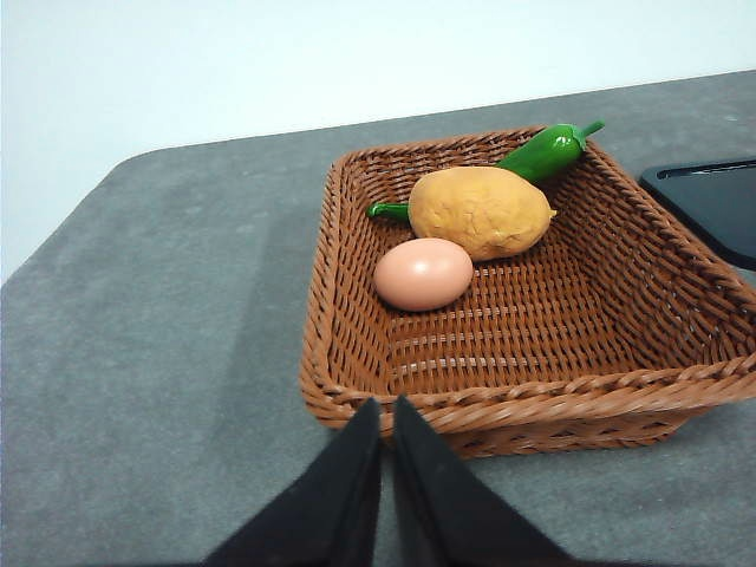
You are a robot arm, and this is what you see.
Operator: In a pixel editor, which arrow, left or right, would you hold to drag a marker placed on the pale pink egg-shaped fruit seen at x=421, y=274 over to the green chili pepper seen at x=558, y=144?
Robot: Right.
Operator: If you convert top-origin pixel y to y-up coordinates using y' = height - y, which has the larger y', the pale pink egg-shaped fruit seen at x=421, y=274 or the green chili pepper seen at x=558, y=144?
Robot: The green chili pepper.
Operator: To widen the gap between the green chili pepper seen at x=558, y=144 and the pale pink egg-shaped fruit seen at x=421, y=274 by moving only the green chili pepper seen at x=558, y=144, should it be shoved left or right in the image?
Robot: Right.
Operator: Using screen coordinates where y increases downward, is the dy needed to move a cursor from the pale pink egg-shaped fruit seen at x=421, y=274 to the green chili pepper seen at x=558, y=144 positive or negative?
Robot: Negative.
Operator: If you stood in front of the camera looking at it, would the brown wicker basket seen at x=599, y=337 be on your right?
Robot: No.
